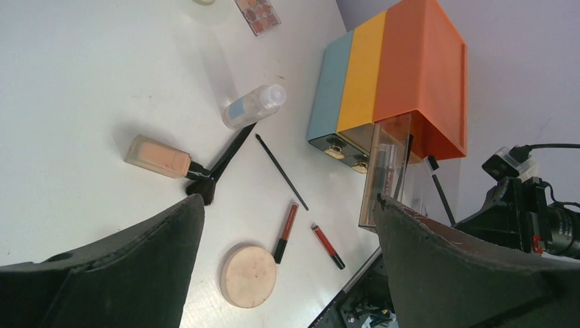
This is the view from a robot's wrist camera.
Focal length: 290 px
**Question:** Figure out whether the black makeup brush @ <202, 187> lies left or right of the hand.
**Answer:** left

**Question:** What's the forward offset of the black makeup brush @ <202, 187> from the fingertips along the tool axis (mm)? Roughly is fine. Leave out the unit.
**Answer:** 148

